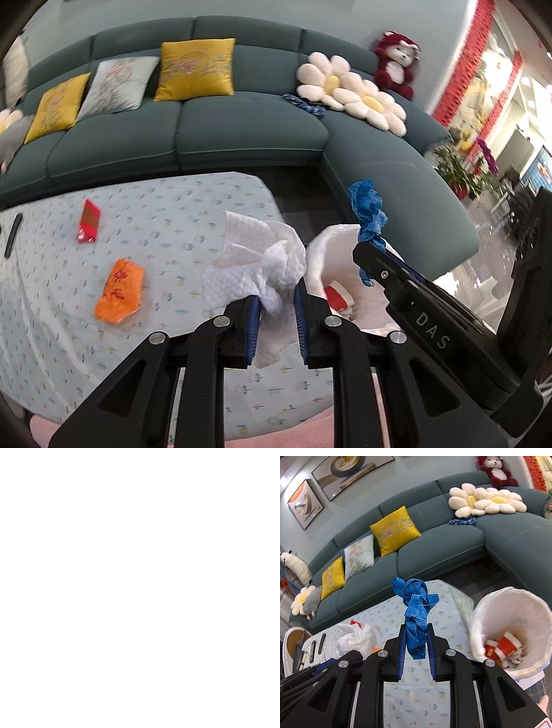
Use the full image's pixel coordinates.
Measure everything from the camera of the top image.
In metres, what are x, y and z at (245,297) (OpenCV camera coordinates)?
(-0.015, 0.036, 0.101)

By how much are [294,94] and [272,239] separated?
1.387 m

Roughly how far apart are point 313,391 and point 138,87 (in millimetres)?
1336

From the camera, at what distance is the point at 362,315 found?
0.508m

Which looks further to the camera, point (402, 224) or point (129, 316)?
point (402, 224)

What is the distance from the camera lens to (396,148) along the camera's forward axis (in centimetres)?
97.6

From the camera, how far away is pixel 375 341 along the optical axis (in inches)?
2.65

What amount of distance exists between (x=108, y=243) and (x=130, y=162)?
0.535 meters

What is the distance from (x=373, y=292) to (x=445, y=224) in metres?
0.515

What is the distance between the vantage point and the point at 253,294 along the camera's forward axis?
0.323 ft

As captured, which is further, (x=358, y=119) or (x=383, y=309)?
(x=358, y=119)

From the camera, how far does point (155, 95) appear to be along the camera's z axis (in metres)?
0.879

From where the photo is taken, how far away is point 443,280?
1.105m

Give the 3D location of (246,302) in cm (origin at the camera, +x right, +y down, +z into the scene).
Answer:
(-1.3, 3.5, 9.1)

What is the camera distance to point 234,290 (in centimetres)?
10.5

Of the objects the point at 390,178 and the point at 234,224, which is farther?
the point at 390,178

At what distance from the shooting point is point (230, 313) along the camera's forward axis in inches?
3.36

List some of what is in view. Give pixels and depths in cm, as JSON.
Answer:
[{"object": "sofa", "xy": [213, 127], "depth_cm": 80.3}, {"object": "table", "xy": [143, 214], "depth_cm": 41.5}]
